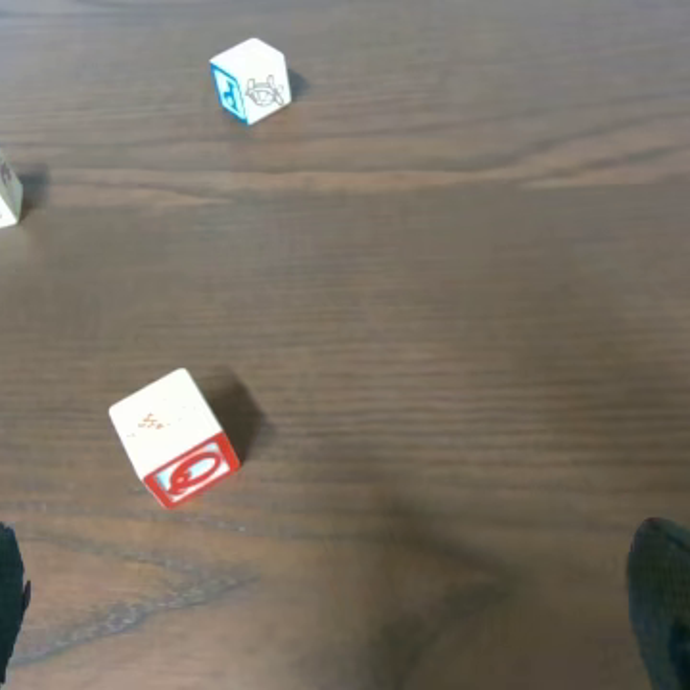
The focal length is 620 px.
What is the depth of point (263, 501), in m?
0.214
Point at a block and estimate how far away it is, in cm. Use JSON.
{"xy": [175, 441], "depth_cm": 19.9}
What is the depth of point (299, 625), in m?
0.190
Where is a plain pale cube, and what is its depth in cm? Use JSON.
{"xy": [252, 66], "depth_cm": 32.3}
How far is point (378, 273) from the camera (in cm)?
26.9
